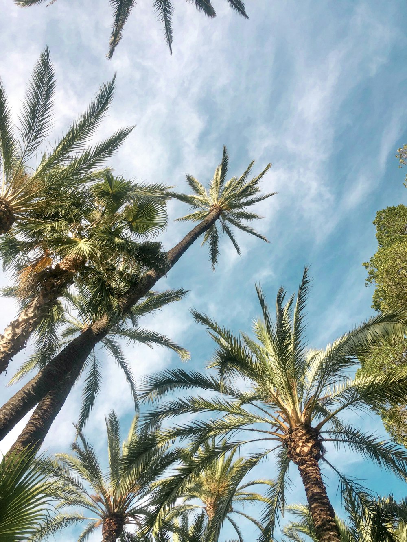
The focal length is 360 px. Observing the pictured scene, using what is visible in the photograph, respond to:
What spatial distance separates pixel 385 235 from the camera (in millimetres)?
13305

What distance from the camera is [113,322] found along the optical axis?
7.62 meters

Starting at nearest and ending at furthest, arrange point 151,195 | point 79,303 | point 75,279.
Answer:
point 75,279 → point 151,195 → point 79,303

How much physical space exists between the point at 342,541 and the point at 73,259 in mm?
7399

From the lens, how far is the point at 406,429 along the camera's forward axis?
31.8 ft

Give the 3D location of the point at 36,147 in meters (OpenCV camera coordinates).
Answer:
(-3.73, -2.76, 8.02)

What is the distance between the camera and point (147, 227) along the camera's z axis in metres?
8.16

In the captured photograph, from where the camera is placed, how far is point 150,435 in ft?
24.1

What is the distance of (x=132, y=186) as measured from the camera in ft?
31.1

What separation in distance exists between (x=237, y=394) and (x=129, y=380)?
7.35 m

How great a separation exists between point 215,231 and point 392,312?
11.1 meters

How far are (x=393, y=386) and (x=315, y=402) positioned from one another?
1.58m

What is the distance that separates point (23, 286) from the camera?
737cm

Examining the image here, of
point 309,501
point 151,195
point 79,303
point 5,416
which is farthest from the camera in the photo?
point 79,303

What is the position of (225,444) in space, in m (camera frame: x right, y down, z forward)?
(0.47, 3.78, 7.85)

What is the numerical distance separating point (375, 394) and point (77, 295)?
1003 centimetres

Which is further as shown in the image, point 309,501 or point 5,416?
point 309,501

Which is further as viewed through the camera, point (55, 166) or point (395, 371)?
point (55, 166)

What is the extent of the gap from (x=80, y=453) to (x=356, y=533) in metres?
7.92

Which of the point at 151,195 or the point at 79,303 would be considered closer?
the point at 151,195

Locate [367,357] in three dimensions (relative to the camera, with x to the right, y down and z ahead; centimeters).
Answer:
(480, 253, 1054)

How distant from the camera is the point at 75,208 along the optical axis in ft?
27.2

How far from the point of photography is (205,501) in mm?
13812
